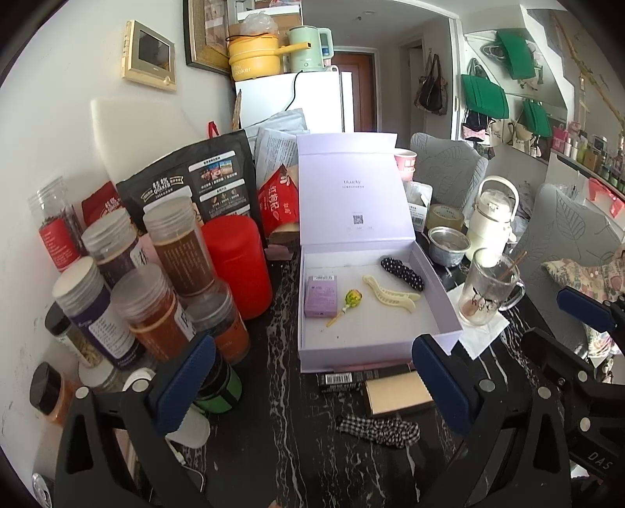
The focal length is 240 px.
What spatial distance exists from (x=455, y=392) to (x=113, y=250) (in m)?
0.267

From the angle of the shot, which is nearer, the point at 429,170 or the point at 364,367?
the point at 364,367

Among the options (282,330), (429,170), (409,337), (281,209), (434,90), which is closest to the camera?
(409,337)

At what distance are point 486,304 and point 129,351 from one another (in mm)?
466

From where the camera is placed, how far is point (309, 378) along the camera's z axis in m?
0.301

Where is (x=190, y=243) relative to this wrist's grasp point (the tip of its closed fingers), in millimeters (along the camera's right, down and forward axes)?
(-127, -57, 98)

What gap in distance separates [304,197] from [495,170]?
225.4cm

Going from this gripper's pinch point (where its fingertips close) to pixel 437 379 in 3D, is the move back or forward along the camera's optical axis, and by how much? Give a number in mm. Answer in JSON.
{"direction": "back", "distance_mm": 52}

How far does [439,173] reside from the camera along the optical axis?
75.7cm

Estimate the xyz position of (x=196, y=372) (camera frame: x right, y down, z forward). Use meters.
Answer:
(-0.048, 0.046, 0.086)

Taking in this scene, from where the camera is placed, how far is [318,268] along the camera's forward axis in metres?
0.474

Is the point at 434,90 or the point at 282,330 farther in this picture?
the point at 434,90

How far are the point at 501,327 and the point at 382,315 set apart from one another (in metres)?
0.229

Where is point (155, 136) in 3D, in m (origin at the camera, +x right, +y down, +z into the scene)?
(-0.334, -0.273, 0.381)

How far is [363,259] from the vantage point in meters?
0.463

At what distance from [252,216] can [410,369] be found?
37.3 centimetres

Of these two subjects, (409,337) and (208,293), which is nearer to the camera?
(208,293)

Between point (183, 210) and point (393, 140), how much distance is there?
0.466m

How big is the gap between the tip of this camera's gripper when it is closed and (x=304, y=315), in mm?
244

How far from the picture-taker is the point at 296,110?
53.8 centimetres

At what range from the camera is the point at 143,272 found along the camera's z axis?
18.3 centimetres

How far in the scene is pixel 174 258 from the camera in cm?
22.4

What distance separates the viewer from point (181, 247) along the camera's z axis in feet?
0.728

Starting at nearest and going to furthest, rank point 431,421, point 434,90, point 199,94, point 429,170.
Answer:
point 431,421
point 199,94
point 429,170
point 434,90

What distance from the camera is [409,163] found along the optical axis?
54.1cm

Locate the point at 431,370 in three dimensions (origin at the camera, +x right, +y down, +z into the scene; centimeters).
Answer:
(5.1, 4.5, 8.5)

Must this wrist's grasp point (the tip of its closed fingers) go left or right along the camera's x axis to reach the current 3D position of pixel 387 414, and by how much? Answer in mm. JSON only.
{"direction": "right", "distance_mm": 87}
